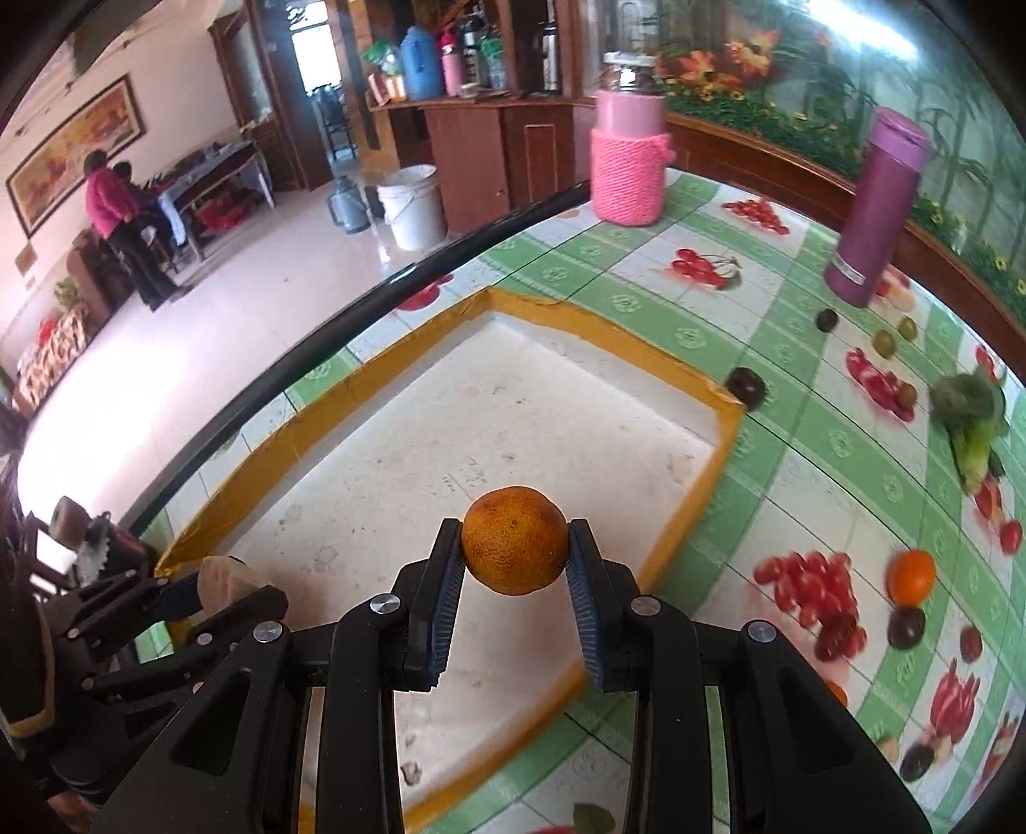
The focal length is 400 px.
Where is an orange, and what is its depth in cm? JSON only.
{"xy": [514, 548], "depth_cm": 10.0}
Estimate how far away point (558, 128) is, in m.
1.049
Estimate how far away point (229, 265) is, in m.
2.117
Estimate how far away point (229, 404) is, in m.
0.256
